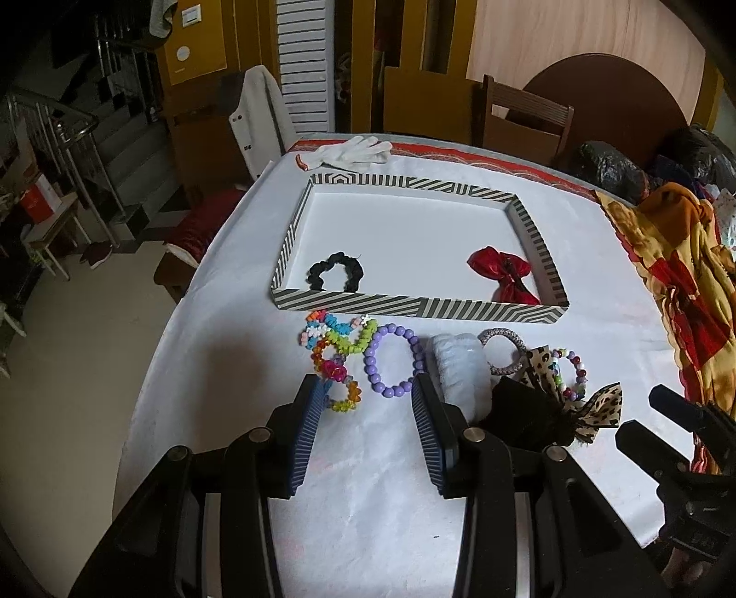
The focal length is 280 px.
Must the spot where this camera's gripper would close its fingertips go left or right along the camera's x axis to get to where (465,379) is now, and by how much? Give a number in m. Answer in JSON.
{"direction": "right", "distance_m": 0.080}

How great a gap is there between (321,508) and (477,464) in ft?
0.60

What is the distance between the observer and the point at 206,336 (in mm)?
271

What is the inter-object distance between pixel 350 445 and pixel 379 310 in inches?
5.27

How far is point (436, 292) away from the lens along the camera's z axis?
1.025 feet

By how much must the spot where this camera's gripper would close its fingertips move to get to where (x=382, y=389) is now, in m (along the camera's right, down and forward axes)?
(0.013, 0.037, 0.115)

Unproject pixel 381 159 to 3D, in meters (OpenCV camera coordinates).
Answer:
(0.024, -0.285, 0.484)

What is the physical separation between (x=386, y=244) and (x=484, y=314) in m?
0.15

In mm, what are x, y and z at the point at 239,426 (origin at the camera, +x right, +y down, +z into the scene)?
(-117, 106, 222)

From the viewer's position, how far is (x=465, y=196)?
40.4 cm

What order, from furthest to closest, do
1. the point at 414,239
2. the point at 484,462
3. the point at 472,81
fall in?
the point at 472,81 → the point at 414,239 → the point at 484,462

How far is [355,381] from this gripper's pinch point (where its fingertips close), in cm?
12.4

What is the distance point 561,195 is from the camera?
19.27 inches

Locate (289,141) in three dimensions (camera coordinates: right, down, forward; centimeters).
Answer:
(-28.9, -60.9, 87.3)

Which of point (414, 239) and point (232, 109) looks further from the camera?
point (232, 109)

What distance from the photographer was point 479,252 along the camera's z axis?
341 mm

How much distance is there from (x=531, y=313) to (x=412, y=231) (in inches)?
7.38

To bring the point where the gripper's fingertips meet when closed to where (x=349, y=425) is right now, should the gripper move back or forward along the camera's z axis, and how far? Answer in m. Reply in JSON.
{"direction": "forward", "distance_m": 0.099}

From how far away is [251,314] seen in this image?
0.944 feet

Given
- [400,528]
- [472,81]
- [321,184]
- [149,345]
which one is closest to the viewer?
[400,528]

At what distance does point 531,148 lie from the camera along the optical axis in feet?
2.66

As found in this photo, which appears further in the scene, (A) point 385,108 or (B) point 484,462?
(A) point 385,108

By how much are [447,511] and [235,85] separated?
1163 mm

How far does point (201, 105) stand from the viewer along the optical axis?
681 millimetres

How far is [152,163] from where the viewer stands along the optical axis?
1625mm

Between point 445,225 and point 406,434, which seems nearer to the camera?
point 406,434

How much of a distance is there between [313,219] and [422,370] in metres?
0.25
